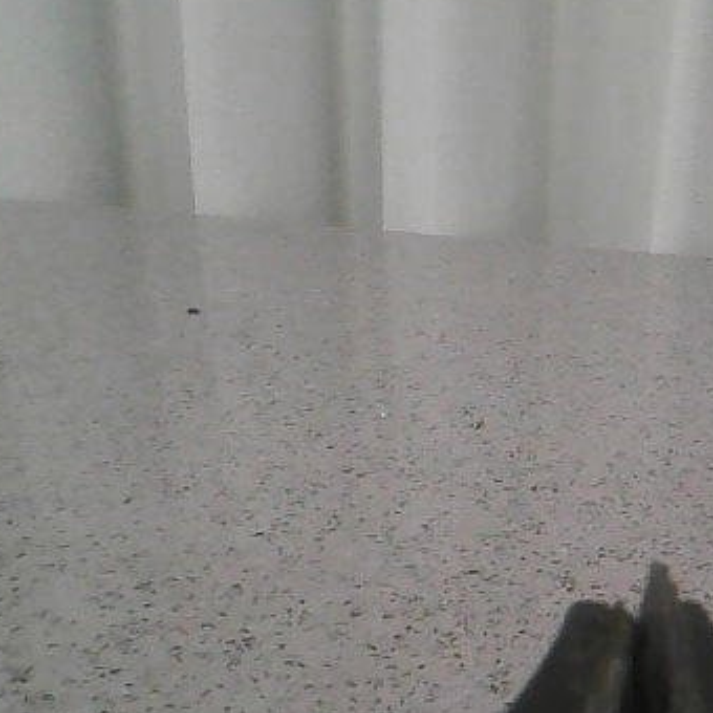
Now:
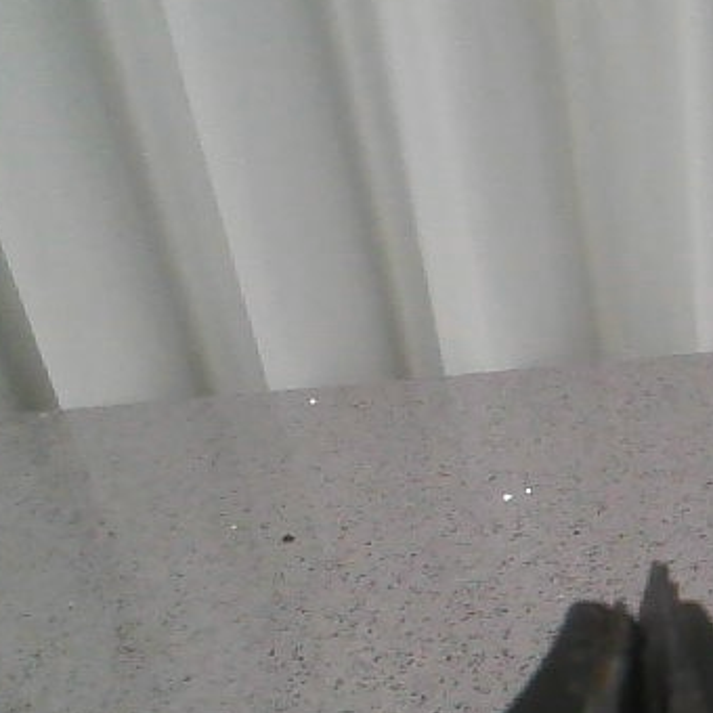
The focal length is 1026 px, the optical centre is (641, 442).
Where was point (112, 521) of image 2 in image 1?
[1, 277]
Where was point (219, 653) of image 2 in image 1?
[101, 377]
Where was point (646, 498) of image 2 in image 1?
[581, 336]
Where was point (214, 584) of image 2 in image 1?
[106, 332]
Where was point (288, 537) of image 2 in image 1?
[194, 312]
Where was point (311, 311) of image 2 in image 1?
[255, 138]
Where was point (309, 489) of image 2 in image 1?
[223, 285]
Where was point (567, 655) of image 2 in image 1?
on the gripper
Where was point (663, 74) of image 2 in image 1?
out of view
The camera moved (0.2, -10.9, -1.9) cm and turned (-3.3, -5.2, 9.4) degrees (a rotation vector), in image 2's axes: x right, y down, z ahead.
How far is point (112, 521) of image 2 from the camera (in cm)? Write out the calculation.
In image 1: (1, 277)
Lens distortion: too large to triangulate
Estimated depth ≈ 57.8 cm
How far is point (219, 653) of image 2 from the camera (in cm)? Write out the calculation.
In image 1: (101, 377)
Lens distortion: small
Corrected for the turn = (101, 377) rotated by (3.3, 5.2, -9.4) degrees = (205, 400)
Parallax in y = 400 - 653 = -253 px
Pixels from centre = 400 - 442 = -42 px
Depth = (focal length × move down - pixels from centre × move ahead) / parallax = (1026 × (-10.9) - (-42) × (-1.9)) / (-253) = (-11183.4 - 79.8) / (-253) = -11263.2 / (-253) = 44.5 cm
